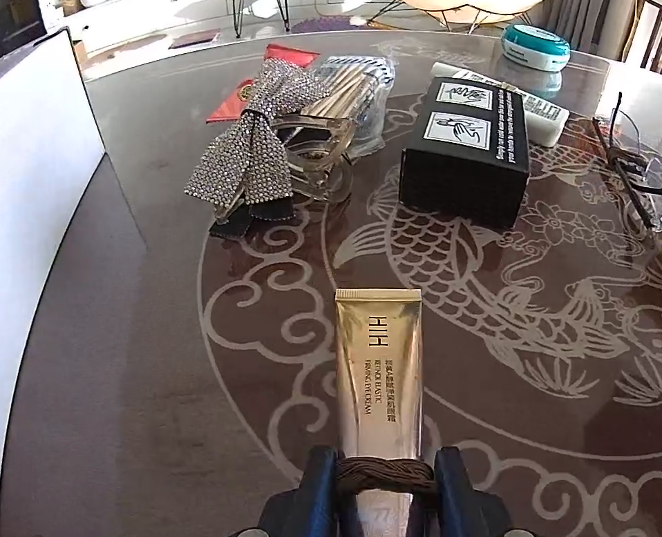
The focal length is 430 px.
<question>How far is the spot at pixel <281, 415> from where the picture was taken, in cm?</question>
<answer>That's 13.8 cm.</answer>
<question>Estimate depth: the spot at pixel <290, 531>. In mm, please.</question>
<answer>About 74 mm.</answer>
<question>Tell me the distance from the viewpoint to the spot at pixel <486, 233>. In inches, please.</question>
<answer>Maybe 7.8 in.</answer>
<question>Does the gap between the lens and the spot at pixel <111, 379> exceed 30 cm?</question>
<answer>No</answer>
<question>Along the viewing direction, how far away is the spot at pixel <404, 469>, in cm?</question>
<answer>Somewhere near 9.9 cm.</answer>
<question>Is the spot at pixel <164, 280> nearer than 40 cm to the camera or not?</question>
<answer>Yes</answer>
